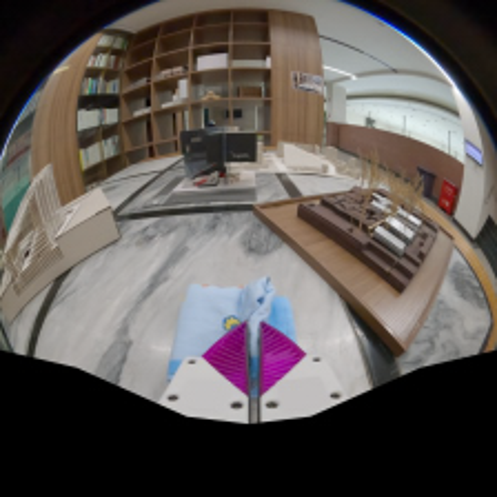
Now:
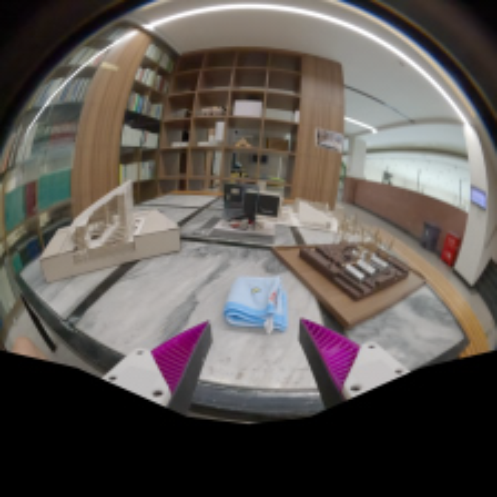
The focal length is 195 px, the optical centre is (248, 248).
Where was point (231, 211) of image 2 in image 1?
[195, 166]
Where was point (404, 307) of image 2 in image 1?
[449, 287]
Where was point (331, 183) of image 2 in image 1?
[315, 125]
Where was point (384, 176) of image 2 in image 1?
[367, 121]
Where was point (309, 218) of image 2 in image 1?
[298, 162]
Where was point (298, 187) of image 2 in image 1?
[278, 133]
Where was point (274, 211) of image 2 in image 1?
[251, 155]
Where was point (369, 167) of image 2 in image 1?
[350, 113]
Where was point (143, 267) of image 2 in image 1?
[73, 279]
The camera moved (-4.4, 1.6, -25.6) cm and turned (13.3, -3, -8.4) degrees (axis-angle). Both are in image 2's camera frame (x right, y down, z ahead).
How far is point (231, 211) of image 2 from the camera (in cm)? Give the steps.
Match in image 1: (195, 166)
Lens distortion: too large to triangulate
Depth by eye ≈ 102.2 cm
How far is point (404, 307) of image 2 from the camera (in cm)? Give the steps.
Match in image 1: (449, 287)
Lens distortion: too large to triangulate
Depth by eye ≈ 42.5 cm
